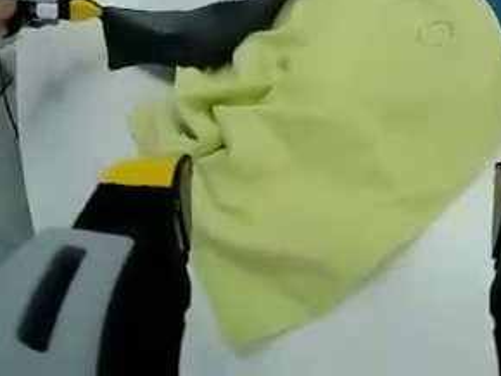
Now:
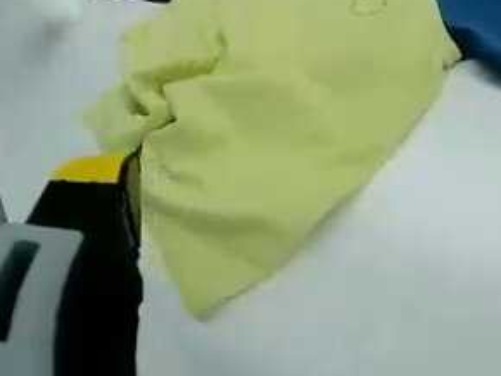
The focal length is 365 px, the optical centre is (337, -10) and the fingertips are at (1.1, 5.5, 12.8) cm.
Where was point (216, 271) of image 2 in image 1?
[260, 308]
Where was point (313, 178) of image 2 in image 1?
[369, 220]
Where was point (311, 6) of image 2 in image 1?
[376, 34]
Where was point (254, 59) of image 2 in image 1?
[314, 87]
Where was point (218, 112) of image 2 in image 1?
[272, 142]
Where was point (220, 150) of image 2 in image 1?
[272, 183]
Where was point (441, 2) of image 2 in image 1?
out of view
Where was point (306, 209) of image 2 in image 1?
[361, 252]
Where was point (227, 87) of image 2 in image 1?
[283, 115]
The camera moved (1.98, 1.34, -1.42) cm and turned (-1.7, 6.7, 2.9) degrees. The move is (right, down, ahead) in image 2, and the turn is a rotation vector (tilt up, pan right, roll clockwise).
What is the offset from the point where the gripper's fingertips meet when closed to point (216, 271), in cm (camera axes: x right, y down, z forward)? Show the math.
In image 1: (260, 308)
Lens distortion: too large to triangulate
Estimated depth ≈ 15.6 cm
Right of the camera ≈ -7.0 cm
Down from the camera ≈ 16.3 cm
Offset = (right, down, depth) − fingertips = (-7.0, 16.3, 15.6) − (1.1, 5.5, 12.8) = (-8.1, 10.8, 2.8) cm
Between the fingers? no
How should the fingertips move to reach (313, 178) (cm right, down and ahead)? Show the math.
In image 1: (369, 220)
Lens distortion: too large to triangulate
Estimated depth ≈ 19.9 cm
Right of the camera ≈ -1.5 cm
Down from the camera ≈ 11.4 cm
Offset = (right, down, depth) − fingertips = (-1.5, 11.4, 19.9) − (1.1, 5.5, 12.8) = (-2.6, 5.9, 7.1) cm
Between the fingers? no
